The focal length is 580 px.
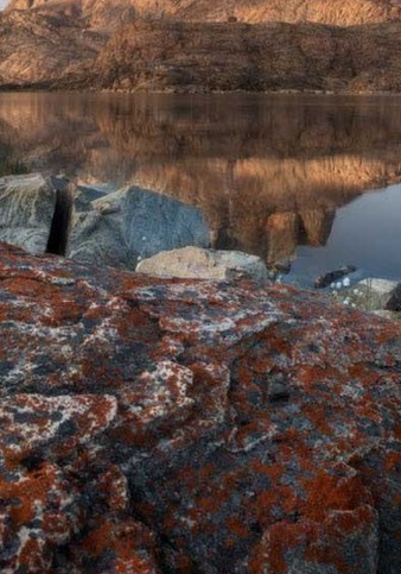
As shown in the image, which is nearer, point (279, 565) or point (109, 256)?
point (279, 565)

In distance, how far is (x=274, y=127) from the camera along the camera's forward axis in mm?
41716

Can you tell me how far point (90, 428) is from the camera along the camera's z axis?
183 cm

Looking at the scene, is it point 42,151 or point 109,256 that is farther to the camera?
point 42,151

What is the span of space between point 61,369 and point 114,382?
193 millimetres

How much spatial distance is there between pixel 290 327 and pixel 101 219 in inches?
323

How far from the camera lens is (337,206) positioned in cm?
1754

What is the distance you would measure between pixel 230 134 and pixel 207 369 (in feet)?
119

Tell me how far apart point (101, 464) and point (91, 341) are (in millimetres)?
575

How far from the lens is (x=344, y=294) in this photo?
9.64 meters

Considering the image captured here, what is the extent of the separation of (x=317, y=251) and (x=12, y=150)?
20.7 meters

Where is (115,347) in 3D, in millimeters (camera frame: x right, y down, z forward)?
(-320, 227, 2204)

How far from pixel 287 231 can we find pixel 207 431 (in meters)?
13.3

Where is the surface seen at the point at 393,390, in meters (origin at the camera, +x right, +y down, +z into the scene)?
(0.73, 0.39, 2.21)

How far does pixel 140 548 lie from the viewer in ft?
5.05

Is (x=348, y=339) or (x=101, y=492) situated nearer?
(x=101, y=492)

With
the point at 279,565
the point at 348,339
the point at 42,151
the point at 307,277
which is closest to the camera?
the point at 279,565

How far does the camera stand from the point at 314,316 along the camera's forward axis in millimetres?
2590

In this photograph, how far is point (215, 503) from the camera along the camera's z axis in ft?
5.69

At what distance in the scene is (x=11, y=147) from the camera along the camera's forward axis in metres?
30.0

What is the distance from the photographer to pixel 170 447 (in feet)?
6.09

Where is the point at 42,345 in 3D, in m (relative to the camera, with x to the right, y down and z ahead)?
(-0.58, 0.21, 2.14)

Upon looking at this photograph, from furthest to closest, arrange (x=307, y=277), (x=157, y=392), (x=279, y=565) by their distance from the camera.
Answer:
(x=307, y=277) > (x=157, y=392) > (x=279, y=565)
